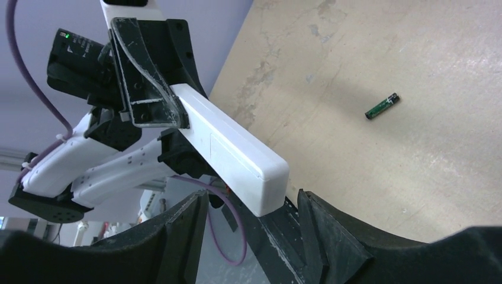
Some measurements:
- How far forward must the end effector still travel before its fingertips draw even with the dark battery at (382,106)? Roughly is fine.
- 17 cm
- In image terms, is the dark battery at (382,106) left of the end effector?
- nope
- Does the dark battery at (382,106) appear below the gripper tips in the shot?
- nope
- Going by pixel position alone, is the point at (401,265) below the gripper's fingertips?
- yep
